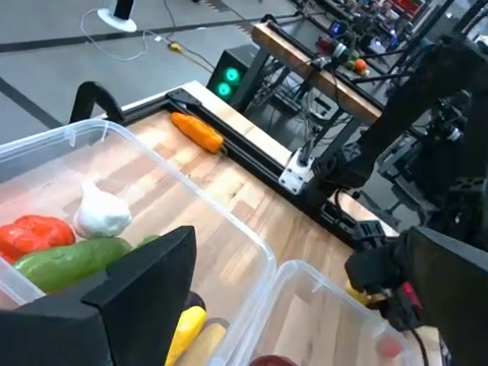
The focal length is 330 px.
Is the gap between the fingertips and the white garlic seen at (x=103, y=217) smaller than 5 inches? Write 1 for yes and 0 for no.
0
how much to nudge the hand left or right for the red pepper seen at (x=37, y=233)
I need it in inches.
Left: 9.4 inches
Would the gripper still be short of the red pepper seen at (x=37, y=233) after advancing 3 inches in the direction it points? Write 1 for yes and 0 for no.
1
